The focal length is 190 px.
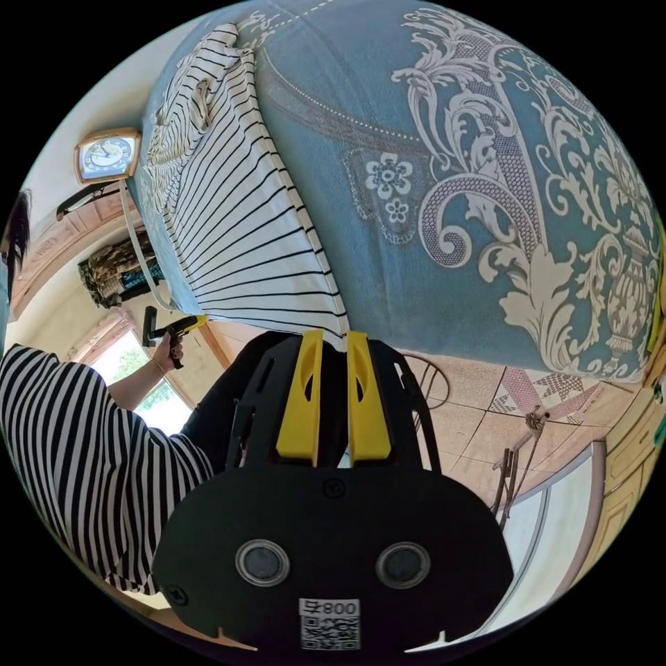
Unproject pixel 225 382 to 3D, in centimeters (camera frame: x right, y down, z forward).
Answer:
(-29.2, 11.5, 46.6)

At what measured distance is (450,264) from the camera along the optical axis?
14.4 centimetres

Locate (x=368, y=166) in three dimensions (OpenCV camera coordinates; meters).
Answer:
(0.030, -0.156, 0.133)

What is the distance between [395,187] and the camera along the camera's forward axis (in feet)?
0.439

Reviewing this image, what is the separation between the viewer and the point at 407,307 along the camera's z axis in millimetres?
197

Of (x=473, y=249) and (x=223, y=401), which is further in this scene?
(x=223, y=401)

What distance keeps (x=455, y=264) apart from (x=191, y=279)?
0.791 metres

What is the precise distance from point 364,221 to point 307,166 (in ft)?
0.308

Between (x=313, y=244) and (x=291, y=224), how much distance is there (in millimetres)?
41

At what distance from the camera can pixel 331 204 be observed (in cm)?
17.6

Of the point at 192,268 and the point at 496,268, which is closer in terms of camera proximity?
the point at 496,268

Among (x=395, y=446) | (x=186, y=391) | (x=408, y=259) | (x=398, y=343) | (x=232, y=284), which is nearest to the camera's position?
(x=395, y=446)

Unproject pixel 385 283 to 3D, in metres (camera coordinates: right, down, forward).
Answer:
(0.053, -0.059, 0.196)

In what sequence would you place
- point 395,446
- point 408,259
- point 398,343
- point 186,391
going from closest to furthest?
point 395,446 < point 408,259 < point 398,343 < point 186,391

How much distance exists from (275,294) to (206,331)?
12.505ft

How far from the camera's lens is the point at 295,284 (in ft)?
0.904

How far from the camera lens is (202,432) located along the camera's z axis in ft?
1.170

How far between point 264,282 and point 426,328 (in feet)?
0.881

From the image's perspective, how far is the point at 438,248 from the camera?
0.143 metres

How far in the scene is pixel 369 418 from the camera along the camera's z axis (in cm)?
7.1

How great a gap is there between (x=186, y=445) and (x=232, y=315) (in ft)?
1.160

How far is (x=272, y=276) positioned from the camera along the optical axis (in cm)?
29.6

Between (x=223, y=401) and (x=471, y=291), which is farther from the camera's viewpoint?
(x=223, y=401)
